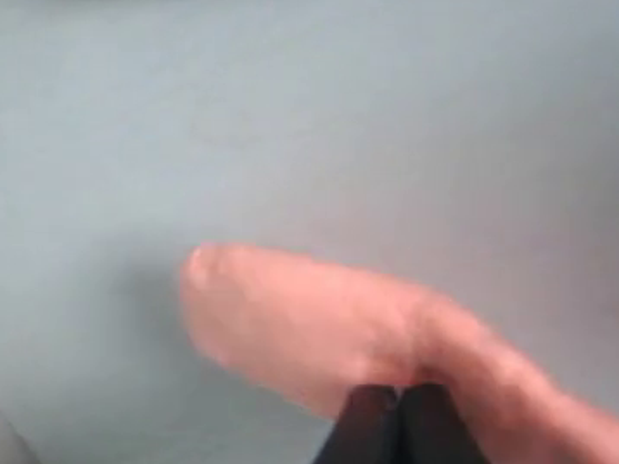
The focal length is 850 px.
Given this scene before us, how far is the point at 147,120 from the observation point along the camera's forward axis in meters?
0.15

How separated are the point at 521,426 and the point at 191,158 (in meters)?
0.07

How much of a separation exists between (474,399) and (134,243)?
0.237 feet

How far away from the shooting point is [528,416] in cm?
11.7

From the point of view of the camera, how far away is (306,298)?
13.3 cm

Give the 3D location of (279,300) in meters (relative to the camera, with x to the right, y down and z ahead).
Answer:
(-0.005, 0.011, 0.134)

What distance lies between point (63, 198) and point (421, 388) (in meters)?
0.08

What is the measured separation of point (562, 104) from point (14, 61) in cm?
9.6

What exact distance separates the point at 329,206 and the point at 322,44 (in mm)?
28

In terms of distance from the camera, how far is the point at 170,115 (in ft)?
0.49

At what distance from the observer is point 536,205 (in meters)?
0.13

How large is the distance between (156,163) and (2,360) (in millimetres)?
58

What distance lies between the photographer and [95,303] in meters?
0.17

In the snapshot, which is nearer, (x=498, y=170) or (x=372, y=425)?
(x=372, y=425)

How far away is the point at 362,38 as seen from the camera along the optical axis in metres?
0.13

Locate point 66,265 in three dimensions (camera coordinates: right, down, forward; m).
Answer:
(-0.046, 0.006, 0.168)

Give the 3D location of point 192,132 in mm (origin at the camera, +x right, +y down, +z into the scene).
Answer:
(-20, -17, 150)

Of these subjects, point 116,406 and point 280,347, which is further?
point 116,406

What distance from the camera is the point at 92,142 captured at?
0.516ft

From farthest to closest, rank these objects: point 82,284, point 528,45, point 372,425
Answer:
point 82,284 → point 528,45 → point 372,425

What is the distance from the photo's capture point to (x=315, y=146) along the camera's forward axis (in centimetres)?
14.3

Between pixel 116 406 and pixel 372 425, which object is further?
pixel 116 406

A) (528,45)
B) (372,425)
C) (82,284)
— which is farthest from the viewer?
(82,284)
